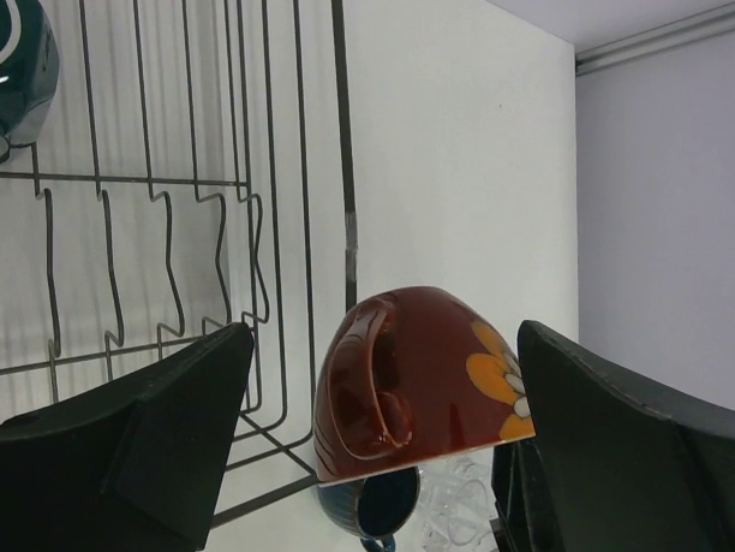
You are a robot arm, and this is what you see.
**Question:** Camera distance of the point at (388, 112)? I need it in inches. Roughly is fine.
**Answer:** Approx. 18 in

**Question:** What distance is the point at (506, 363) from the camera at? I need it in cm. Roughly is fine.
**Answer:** Approx. 21 cm

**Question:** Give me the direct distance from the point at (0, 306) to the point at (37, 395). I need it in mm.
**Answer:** Approx. 58 mm

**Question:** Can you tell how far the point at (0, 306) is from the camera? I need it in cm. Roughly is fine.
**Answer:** Approx. 28 cm

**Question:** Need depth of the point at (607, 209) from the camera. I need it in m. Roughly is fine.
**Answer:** Approx. 0.75 m

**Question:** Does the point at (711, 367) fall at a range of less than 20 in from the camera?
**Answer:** No

